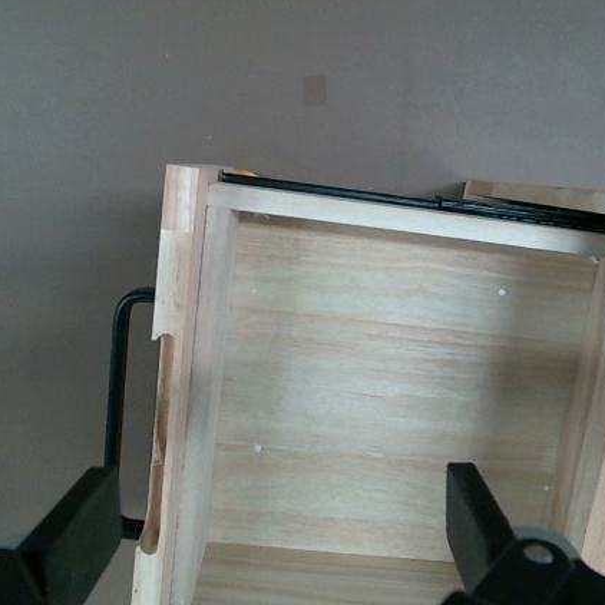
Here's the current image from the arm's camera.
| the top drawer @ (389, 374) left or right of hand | right |
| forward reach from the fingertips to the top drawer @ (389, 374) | 23.8 centimeters |
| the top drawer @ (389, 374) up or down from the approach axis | down |
